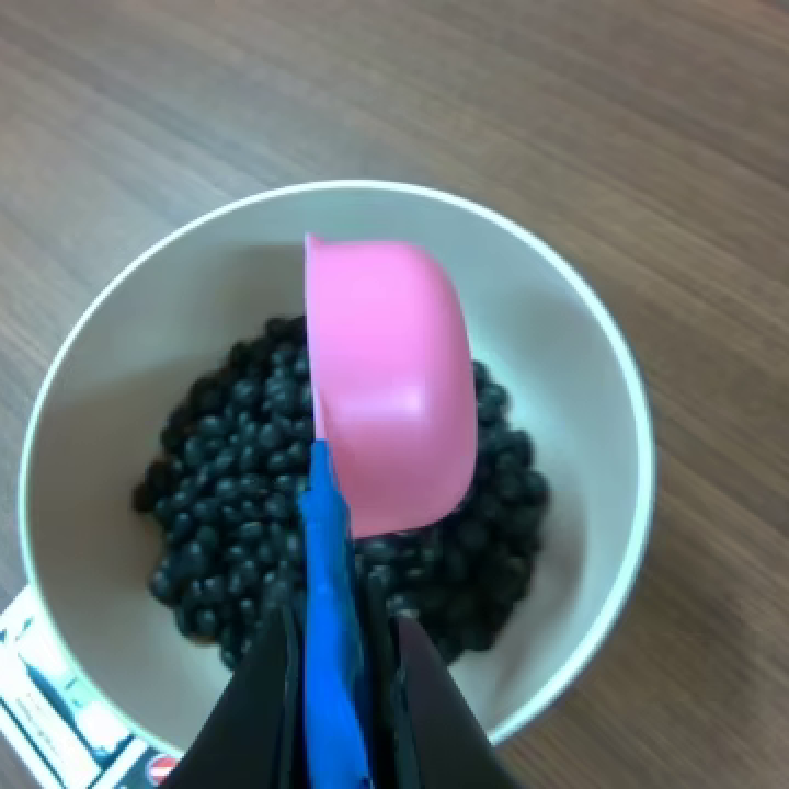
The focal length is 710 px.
<question>In the eye-in-hand camera, how far vertically is the scale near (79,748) from the gripper's approach line?</question>
<answer>14.7 cm down</answer>
<question>how far in front of the tool tip is the white bowl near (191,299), along the approach</question>
<answer>approximately 15.9 cm</answer>
<question>Left of the end effector or right of it, where's the scale?</question>
<answer>left</answer>
<question>Must the jaws be moved left so they line up with the white bowl? True or false?</question>
<answer>true</answer>
